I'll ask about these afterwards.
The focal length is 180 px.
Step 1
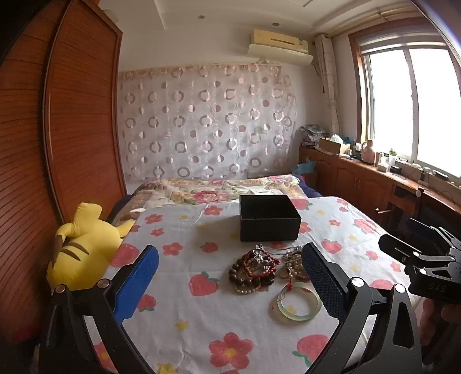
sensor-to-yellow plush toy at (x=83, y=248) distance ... 0.44m
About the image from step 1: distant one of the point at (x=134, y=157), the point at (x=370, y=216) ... the point at (x=134, y=157)
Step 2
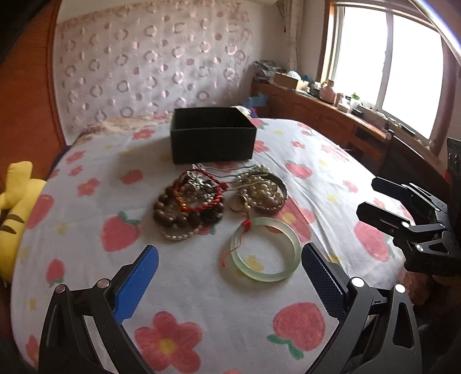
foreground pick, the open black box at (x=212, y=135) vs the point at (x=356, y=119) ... the open black box at (x=212, y=135)
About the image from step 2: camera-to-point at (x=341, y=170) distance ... 0.30m
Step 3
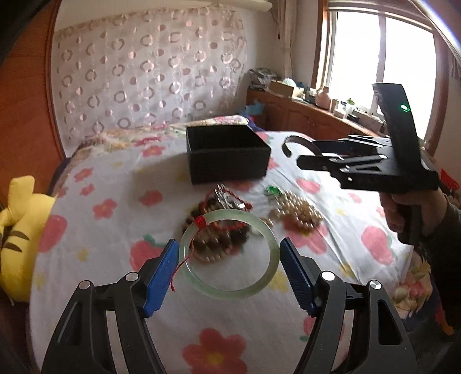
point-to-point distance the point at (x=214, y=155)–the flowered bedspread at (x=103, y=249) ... 0.20m
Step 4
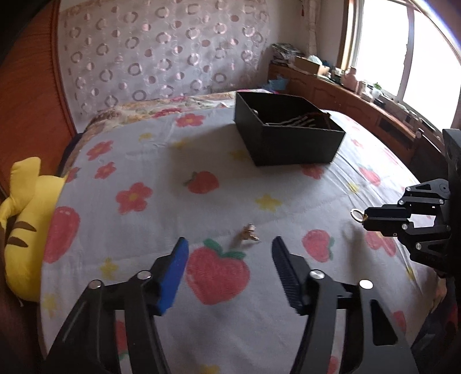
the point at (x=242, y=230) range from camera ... 0.15m
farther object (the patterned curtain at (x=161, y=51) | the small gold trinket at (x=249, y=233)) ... the patterned curtain
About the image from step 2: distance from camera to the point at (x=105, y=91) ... 1.32m
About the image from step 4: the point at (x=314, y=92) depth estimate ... 1.37m
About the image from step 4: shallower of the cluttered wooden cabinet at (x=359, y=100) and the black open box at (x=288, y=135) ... the black open box
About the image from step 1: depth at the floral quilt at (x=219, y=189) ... 1.39m
